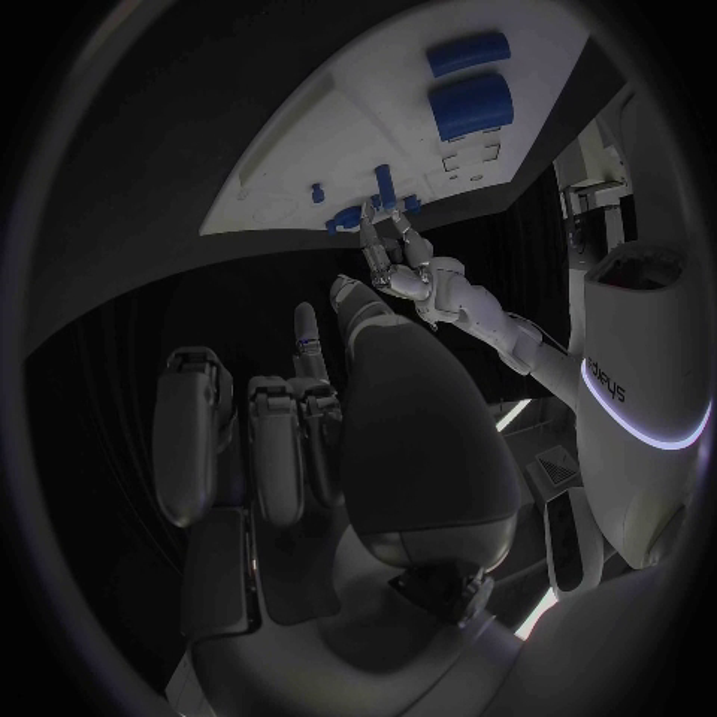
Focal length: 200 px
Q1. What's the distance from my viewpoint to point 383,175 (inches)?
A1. About 7.3 inches

